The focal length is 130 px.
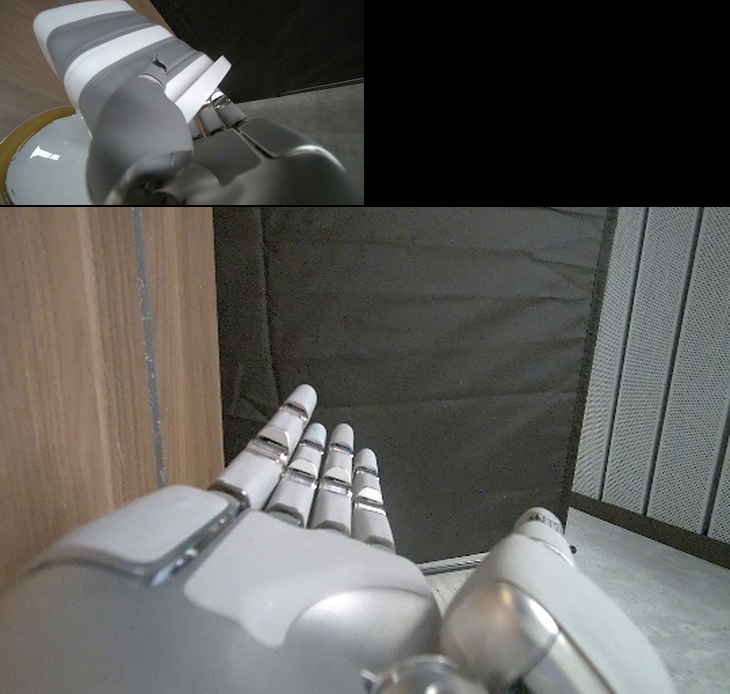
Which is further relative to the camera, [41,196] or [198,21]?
[198,21]

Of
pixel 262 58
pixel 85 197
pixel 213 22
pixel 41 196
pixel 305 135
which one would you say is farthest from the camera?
pixel 305 135

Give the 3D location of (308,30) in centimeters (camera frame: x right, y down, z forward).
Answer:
(48.8, -26.5, 48.0)

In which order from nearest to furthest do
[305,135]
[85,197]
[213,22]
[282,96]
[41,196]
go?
1. [41,196]
2. [85,197]
3. [213,22]
4. [305,135]
5. [282,96]

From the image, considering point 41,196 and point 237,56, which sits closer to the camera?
point 41,196

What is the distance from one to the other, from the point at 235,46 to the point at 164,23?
0.348 metres

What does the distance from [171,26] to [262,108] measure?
848 millimetres

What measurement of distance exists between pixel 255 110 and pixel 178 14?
0.847 m

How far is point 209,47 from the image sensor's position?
0.646 meters

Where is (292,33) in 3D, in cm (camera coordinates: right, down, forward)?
(45.2, -26.4, 50.2)

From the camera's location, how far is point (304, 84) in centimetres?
71.8

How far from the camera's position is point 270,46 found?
56.9 cm

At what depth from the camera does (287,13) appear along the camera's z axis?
0.452 m

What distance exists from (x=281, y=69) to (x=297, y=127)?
1.203ft

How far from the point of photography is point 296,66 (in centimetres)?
62.8

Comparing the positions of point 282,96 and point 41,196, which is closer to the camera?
point 41,196

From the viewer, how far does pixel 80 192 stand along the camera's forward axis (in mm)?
318

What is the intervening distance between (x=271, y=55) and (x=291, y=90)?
1.086 feet

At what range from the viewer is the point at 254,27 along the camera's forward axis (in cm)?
51.6

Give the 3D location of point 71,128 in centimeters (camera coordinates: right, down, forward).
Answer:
(-27.0, 5.2, 31.7)

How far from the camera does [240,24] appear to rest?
51.8 cm

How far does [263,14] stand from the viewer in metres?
0.470

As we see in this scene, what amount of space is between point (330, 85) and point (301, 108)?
167 millimetres
